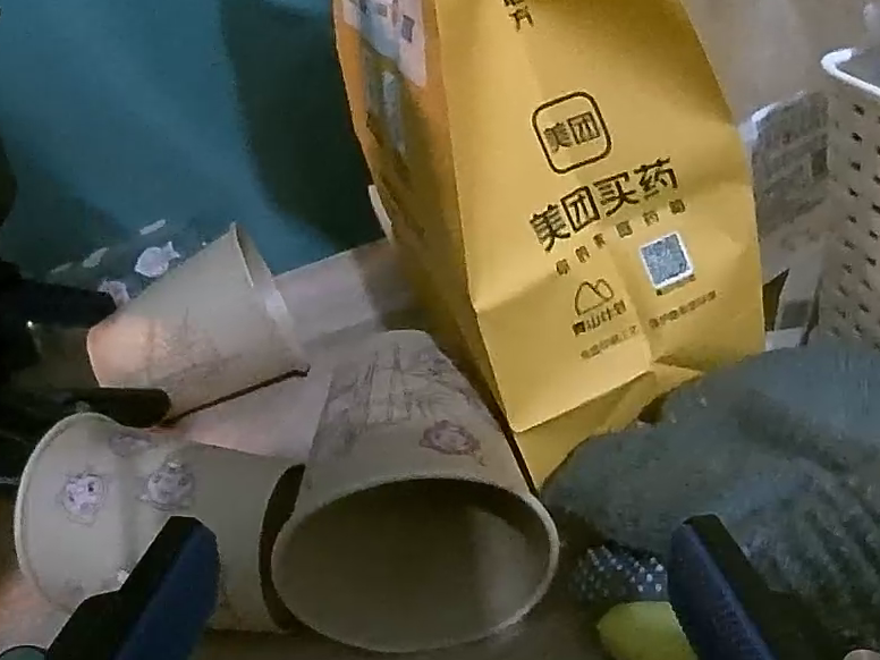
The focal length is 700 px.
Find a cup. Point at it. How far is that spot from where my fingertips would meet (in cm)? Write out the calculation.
Where the fingertips would meet: pixel (447, 531), depth ≈ 12.9 cm
Cup: pixel (210, 331), depth ≈ 27.2 cm
Forward = object depth - fingertip depth = 27.2 - 12.9 = 14.3 cm
Right of the fingertips ≈ -9.4 cm
Down from the fingertips ≈ -3.9 cm
Straight-line distance = √(forward² + right² + down²) = √(14.3² + (-9.4)² + (-3.9)²) = 17.6 cm
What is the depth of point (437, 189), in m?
0.16
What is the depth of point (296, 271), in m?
0.39
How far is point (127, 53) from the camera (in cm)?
31.0
